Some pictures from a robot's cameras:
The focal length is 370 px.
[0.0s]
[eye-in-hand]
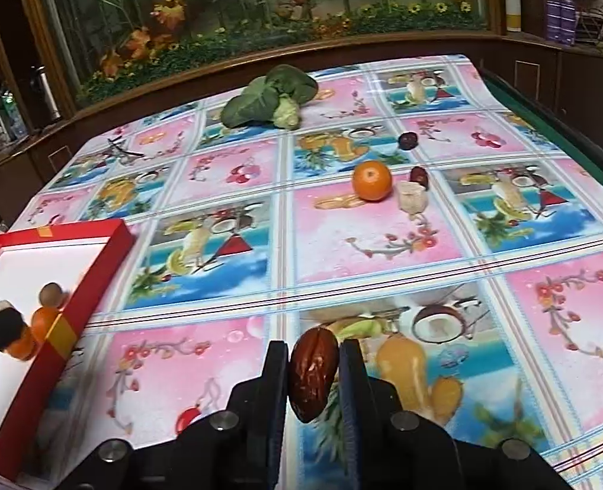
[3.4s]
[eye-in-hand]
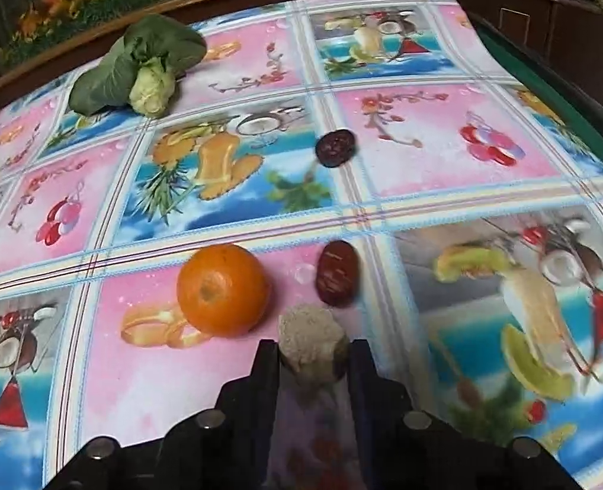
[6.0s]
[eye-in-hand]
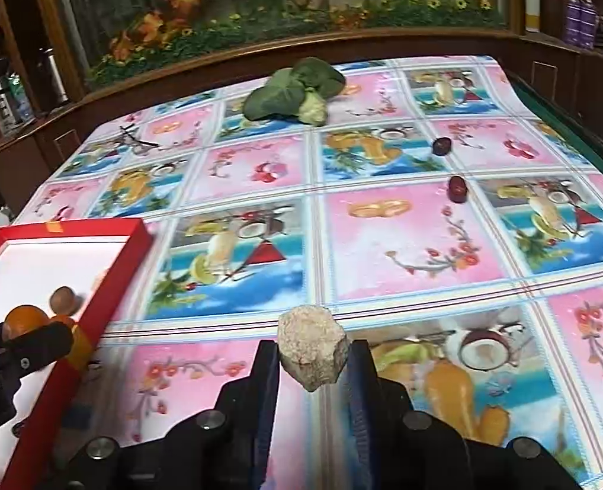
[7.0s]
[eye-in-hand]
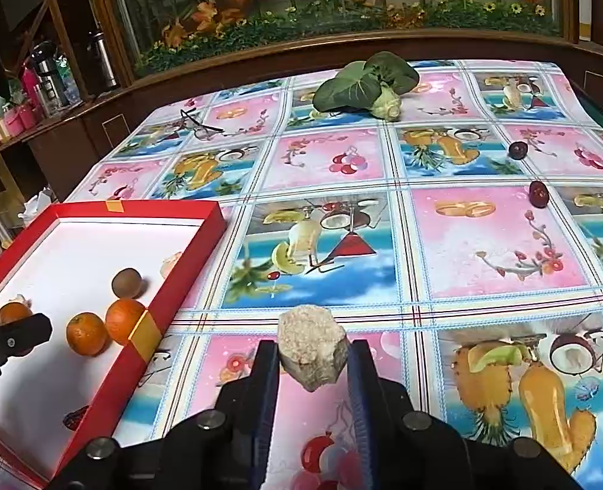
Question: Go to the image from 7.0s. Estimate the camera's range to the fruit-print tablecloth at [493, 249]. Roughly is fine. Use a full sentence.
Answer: Measured from the camera, the fruit-print tablecloth at [493, 249] is 24 centimetres away.

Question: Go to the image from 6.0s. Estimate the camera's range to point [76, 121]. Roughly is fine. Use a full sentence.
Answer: In camera coordinates, point [76, 121] has a depth of 122 centimetres.

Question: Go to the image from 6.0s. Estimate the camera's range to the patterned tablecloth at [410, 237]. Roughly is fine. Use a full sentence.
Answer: Along the camera's viewing axis, the patterned tablecloth at [410, 237] is 26 centimetres out.

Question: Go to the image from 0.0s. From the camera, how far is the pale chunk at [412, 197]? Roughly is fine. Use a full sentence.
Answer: In camera coordinates, the pale chunk at [412, 197] has a depth of 28 centimetres.

